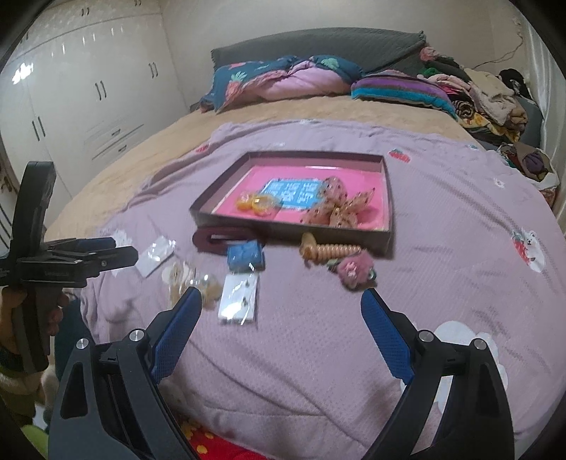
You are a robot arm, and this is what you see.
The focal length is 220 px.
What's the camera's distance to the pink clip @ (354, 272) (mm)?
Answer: ~218 millimeters.
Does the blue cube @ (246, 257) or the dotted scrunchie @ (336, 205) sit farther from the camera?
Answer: The dotted scrunchie.
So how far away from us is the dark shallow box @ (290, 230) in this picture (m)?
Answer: ~0.278 meters.
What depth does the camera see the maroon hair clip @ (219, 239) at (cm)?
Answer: ~30.5 centimeters.
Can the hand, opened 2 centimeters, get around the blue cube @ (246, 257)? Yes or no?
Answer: No.
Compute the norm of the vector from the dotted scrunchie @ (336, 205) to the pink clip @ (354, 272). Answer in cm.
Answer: ~12.2 centimeters.
